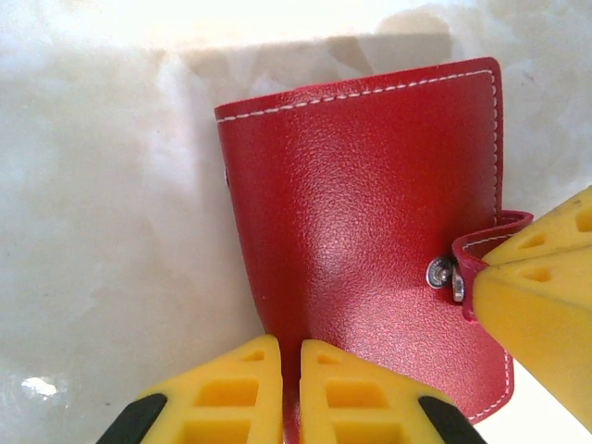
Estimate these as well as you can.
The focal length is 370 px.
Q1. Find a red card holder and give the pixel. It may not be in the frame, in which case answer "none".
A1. column 361, row 213

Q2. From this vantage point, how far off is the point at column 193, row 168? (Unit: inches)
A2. About 3.4 in.

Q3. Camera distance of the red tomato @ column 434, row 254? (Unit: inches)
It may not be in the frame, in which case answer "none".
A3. none

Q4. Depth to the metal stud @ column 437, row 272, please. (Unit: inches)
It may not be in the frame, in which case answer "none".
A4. About 3.6 in.

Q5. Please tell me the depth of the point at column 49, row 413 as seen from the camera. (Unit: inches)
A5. About 3.3 in.

